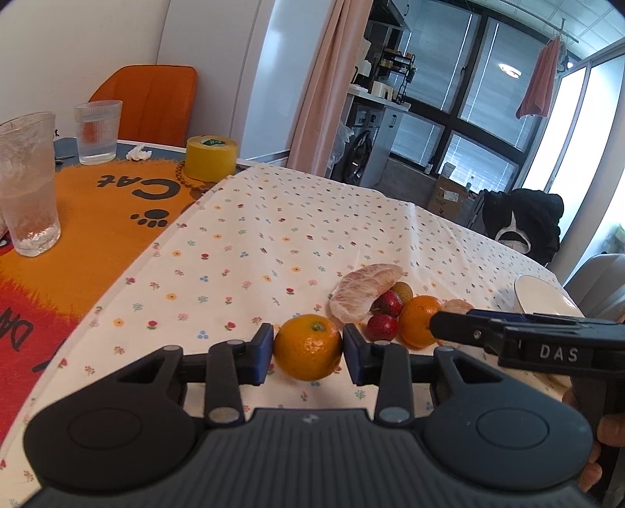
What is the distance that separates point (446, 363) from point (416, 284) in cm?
22.5

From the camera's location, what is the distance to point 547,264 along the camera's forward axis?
3.530ft

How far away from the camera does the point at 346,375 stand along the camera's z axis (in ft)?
0.634

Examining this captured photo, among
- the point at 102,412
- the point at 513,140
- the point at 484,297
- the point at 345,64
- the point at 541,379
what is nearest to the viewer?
the point at 102,412

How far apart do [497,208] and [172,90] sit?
135.2 cm

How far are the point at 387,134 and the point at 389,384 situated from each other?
2516 millimetres

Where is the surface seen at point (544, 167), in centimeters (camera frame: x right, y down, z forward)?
(182.0, -72.9, 162.4)

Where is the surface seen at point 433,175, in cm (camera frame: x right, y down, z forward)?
(119.0, -83.3, 254.3)

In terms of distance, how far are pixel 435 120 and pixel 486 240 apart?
2.407 m

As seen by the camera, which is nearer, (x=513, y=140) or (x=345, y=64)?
(x=345, y=64)

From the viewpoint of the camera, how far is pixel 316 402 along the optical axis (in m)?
0.169

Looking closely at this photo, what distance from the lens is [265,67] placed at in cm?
74.8

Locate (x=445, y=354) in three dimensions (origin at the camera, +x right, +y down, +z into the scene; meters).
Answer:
(0.047, 0.032, 0.090)

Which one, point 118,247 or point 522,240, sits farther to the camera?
point 522,240

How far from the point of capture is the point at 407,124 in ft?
8.285

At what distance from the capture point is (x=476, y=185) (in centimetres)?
243.3

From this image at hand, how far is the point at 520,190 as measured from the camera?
1070mm

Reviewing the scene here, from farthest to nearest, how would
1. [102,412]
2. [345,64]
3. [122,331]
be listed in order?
[345,64] > [122,331] > [102,412]

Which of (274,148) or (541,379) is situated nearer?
(541,379)

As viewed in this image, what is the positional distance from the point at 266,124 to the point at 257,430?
101.5 cm

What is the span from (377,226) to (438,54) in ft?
9.183

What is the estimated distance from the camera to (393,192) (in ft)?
9.050

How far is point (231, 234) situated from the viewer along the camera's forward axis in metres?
0.275
